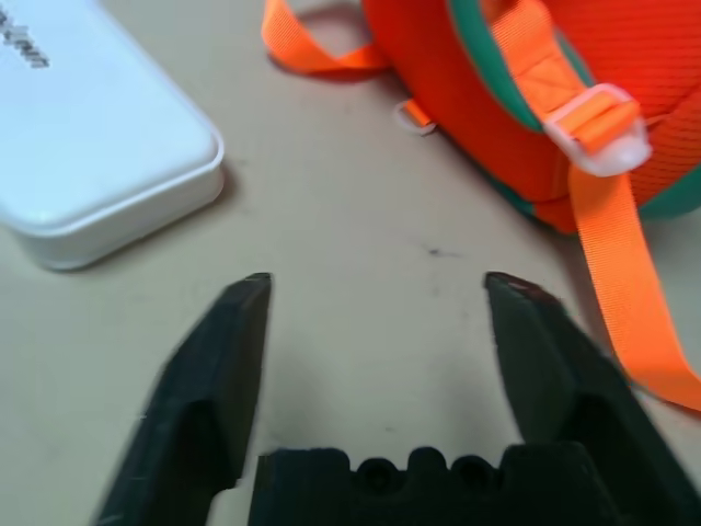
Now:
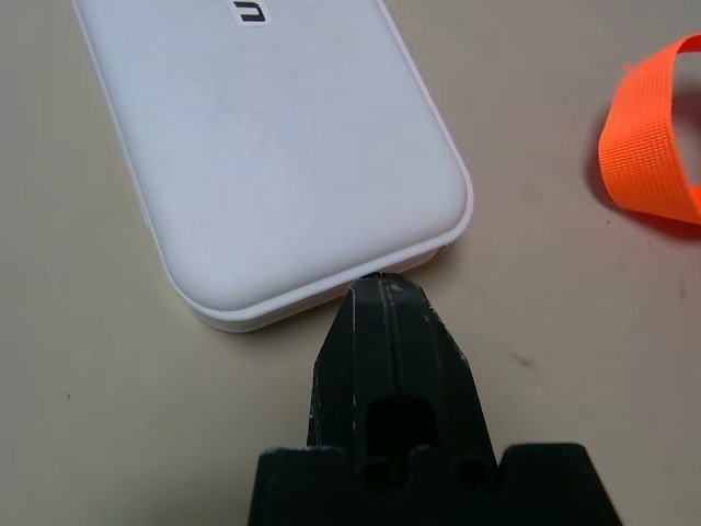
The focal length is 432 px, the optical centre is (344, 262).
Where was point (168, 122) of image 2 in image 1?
out of view
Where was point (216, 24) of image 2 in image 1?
out of view
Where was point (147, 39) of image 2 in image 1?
out of view
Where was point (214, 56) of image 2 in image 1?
out of view
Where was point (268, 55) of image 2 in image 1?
out of view
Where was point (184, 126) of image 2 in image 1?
out of view
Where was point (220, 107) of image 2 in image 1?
out of view
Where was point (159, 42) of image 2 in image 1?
out of view
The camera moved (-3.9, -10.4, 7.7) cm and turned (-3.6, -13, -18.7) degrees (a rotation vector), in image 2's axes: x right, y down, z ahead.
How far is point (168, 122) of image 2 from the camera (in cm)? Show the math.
Same point in image 1: out of view, so can't triangulate
Depth by eye: about 11.8 cm
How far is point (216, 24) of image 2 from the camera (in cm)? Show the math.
Same point in image 1: out of view, so can't triangulate
Depth by eye: about 13.1 cm
